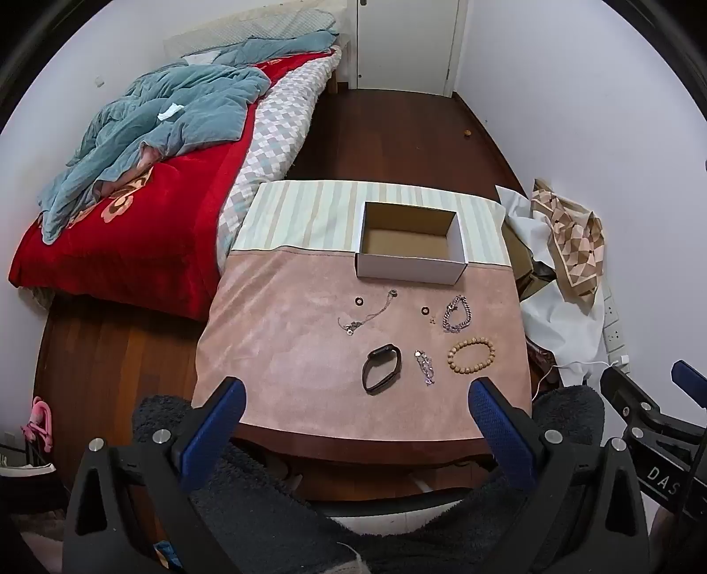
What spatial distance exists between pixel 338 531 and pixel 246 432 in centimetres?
20.2

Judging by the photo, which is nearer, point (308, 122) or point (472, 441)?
point (472, 441)

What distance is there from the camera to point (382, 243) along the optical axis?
50.3cm

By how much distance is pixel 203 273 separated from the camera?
523 millimetres

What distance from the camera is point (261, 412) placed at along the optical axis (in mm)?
366

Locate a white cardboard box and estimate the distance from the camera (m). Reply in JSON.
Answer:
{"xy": [409, 265], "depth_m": 0.426}

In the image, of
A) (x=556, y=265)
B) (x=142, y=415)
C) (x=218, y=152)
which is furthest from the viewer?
(x=556, y=265)

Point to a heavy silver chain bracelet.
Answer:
[458, 315]

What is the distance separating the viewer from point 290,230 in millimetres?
519

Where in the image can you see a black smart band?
[381,368]

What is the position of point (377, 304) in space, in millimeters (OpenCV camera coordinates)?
(36, 8, 449)

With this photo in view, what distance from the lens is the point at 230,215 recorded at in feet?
1.669

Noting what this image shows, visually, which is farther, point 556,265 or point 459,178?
point 459,178

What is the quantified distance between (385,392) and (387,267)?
197 mm

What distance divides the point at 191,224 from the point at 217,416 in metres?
0.525

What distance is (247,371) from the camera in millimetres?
393

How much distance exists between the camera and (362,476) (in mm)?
678

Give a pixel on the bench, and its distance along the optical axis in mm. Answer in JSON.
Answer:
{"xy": [274, 318], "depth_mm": 435}

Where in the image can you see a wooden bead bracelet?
(471, 353)

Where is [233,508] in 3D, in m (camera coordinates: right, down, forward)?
(-0.149, 0.255, 0.231)

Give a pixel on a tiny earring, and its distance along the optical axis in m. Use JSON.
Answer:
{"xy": [432, 319], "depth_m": 0.436}

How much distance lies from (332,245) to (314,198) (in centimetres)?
14.1

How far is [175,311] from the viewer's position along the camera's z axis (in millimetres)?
648
